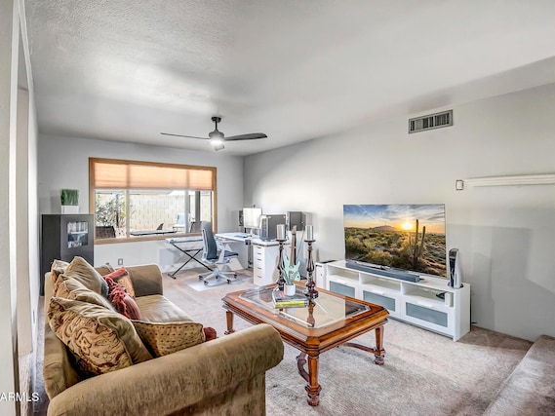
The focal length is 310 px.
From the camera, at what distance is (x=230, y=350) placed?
4.72ft

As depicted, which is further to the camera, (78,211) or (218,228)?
(218,228)

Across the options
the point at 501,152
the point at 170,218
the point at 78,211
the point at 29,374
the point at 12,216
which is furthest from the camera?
the point at 170,218

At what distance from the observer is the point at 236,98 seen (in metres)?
3.20

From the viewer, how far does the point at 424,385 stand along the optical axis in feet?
7.33

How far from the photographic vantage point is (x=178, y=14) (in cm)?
178

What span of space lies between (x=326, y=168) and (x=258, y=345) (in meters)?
3.73

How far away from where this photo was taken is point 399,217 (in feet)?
11.7

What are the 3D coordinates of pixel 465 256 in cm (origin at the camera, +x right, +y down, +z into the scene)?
(206, 53, 335)

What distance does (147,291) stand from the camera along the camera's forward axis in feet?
10.2

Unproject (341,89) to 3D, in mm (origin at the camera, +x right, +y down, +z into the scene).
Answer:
(618, -1138, 2950)

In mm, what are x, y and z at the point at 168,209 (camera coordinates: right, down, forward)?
(-2206, 40, 6276)

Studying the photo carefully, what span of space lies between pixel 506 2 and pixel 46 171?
5.83 metres

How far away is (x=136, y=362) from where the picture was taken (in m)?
1.32

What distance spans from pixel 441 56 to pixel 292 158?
3428 millimetres

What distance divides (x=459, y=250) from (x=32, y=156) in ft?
14.6

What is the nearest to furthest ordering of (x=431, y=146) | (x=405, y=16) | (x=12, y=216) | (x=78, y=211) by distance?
(x=12, y=216) < (x=405, y=16) < (x=431, y=146) < (x=78, y=211)

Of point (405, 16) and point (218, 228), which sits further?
point (218, 228)

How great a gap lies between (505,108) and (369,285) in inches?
92.8

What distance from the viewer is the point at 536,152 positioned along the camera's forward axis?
287 cm

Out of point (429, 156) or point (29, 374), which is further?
point (429, 156)

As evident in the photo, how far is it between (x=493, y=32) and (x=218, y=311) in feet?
12.0

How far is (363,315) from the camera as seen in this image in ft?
8.02
